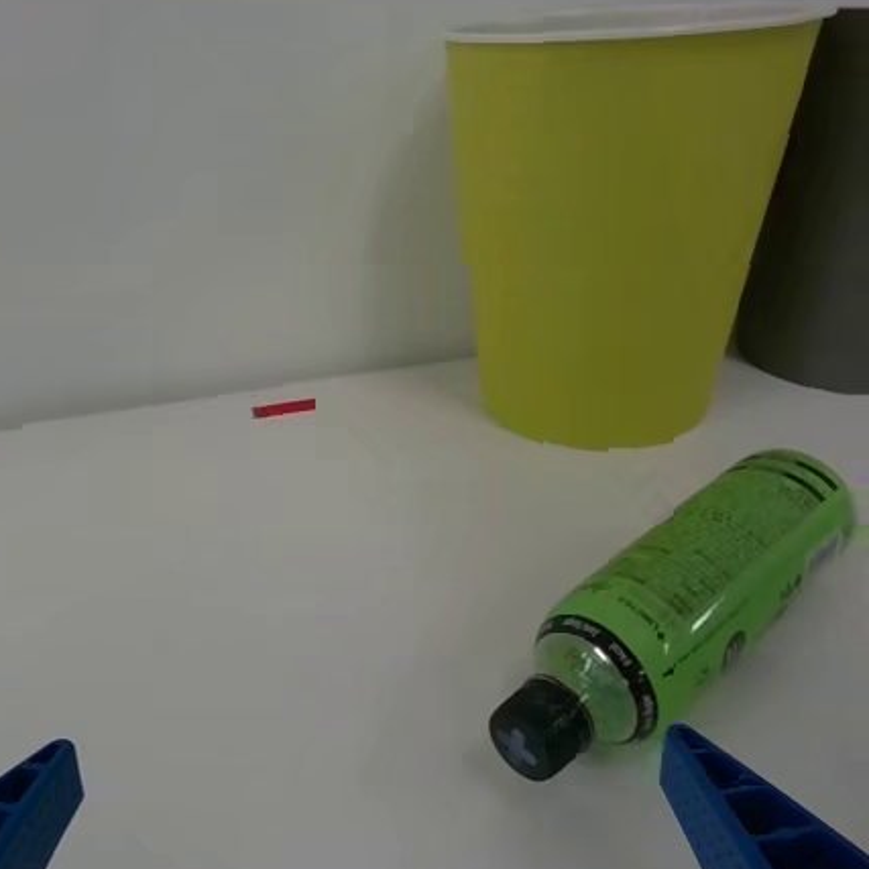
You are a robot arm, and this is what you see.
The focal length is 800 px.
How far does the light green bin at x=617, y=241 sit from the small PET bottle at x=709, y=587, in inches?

approx. 8.3 inches

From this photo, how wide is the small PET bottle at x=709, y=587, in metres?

approx. 0.057 metres

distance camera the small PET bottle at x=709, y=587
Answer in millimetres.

approx. 301 millimetres

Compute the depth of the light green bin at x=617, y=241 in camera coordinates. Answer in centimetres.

approx. 42.1 centimetres

